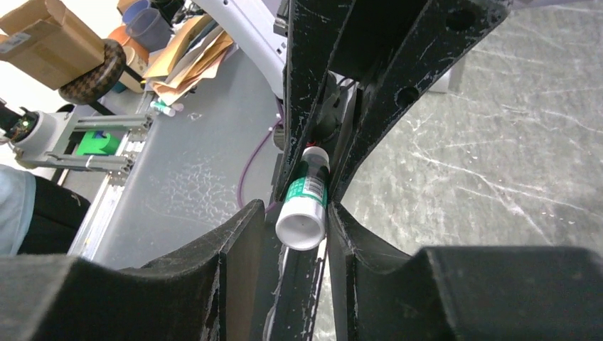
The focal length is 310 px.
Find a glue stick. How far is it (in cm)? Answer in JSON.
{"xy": [302, 218], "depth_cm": 12.1}
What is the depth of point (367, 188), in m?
0.515
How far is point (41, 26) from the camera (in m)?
1.081
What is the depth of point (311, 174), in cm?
14.9
